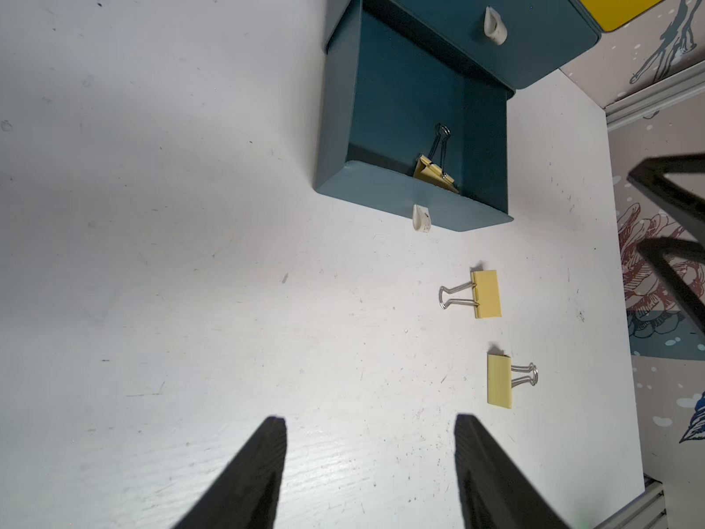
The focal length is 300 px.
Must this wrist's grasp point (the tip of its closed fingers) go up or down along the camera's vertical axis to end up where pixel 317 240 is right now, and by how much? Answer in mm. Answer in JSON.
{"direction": "up", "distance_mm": 68}

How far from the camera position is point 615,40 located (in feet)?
1.690

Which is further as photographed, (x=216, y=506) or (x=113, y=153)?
(x=113, y=153)

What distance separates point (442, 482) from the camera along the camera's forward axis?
0.939 feet

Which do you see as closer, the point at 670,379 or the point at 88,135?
the point at 88,135

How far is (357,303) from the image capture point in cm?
26.3

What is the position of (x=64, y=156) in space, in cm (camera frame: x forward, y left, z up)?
(18.2, 16.6, 5.9)

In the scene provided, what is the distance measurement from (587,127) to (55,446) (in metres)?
0.818

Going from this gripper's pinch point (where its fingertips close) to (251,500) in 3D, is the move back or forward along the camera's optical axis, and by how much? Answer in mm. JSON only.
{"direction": "back", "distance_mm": 24}

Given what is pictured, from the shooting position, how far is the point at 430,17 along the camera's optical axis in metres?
0.224

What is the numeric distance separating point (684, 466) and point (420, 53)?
80.8cm

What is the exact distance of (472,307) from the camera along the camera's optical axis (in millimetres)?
336

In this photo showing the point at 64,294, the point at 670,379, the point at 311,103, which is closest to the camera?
the point at 64,294

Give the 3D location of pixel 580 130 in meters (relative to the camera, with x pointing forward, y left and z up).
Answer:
(0.540, -0.442, 0.242)

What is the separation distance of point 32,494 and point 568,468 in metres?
0.536

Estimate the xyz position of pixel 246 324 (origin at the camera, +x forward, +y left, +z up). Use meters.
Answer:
(0.218, 0.074, -0.040)

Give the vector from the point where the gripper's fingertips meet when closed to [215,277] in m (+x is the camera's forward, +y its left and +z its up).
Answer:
(0.116, 0.100, 0.041)

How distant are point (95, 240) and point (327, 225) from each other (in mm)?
150

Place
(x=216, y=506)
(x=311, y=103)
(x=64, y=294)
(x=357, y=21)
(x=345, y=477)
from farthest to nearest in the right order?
(x=311, y=103)
(x=345, y=477)
(x=357, y=21)
(x=64, y=294)
(x=216, y=506)

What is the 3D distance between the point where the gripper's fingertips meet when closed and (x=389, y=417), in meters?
0.190

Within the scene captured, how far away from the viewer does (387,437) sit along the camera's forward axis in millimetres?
263

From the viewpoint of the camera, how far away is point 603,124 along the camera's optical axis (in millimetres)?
602

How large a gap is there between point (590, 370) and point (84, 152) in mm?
644

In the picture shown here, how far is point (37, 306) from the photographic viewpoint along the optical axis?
0.559ft

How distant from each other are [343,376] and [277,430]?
0.165m

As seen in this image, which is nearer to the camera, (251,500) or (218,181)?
(251,500)

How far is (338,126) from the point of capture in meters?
0.223
